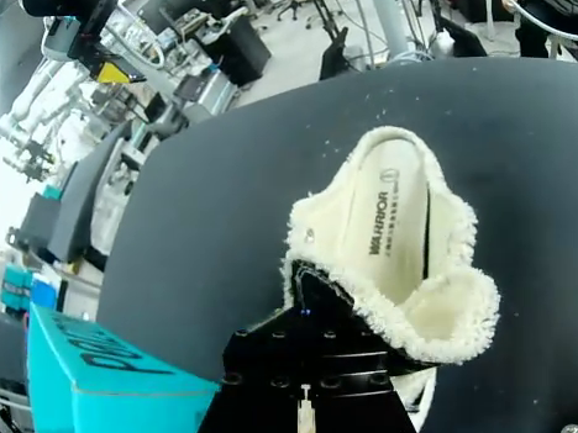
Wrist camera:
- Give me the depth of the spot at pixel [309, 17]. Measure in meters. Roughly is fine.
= 2.33
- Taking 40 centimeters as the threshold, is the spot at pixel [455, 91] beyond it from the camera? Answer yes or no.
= no
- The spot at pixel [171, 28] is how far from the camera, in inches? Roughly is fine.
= 64
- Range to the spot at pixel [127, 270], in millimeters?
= 398
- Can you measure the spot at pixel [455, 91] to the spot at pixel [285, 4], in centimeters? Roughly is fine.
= 417
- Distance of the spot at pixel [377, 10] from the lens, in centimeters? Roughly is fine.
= 73
